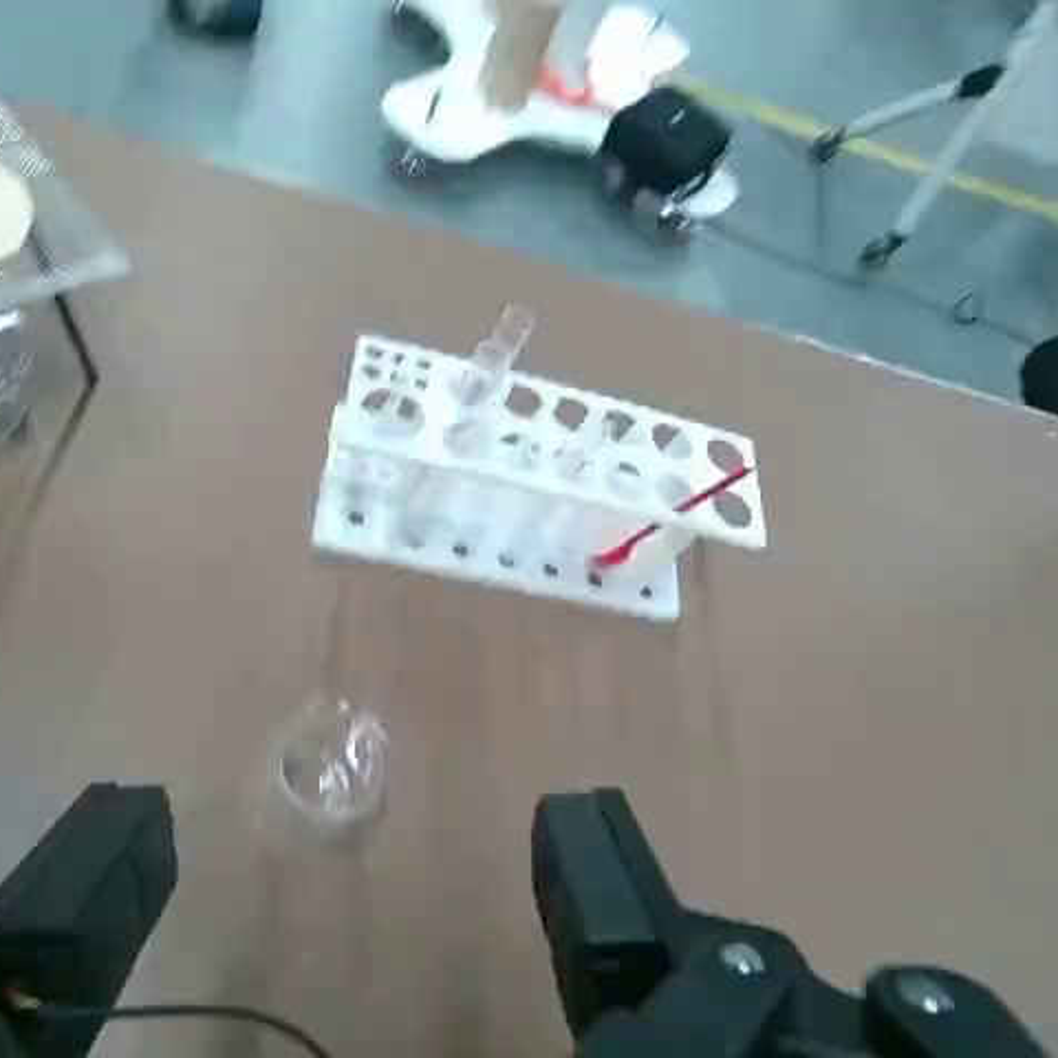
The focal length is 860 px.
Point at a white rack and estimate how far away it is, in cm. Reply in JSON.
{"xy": [512, 508], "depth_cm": 45.4}
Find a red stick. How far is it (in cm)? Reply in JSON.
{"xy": [620, 552], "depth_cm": 47.1}
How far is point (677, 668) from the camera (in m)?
0.49
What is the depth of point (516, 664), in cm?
46.3
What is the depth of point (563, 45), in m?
1.96
